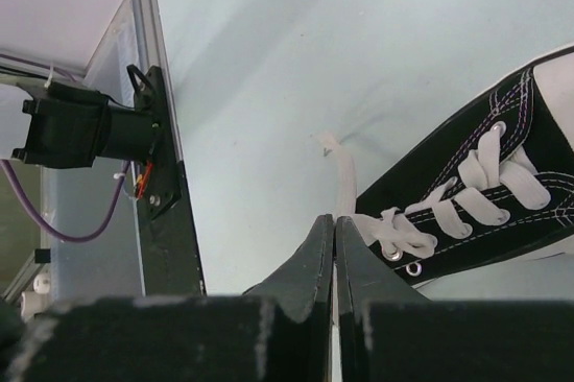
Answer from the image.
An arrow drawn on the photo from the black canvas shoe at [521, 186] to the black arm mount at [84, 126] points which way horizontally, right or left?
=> left
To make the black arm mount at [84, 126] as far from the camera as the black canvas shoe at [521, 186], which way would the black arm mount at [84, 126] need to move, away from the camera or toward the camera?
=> toward the camera
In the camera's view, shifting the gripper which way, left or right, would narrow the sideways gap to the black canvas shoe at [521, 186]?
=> right
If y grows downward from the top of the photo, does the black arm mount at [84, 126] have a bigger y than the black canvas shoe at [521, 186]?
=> no
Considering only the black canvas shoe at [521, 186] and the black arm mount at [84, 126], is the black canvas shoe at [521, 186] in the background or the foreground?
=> the foreground
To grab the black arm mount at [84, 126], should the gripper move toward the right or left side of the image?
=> left
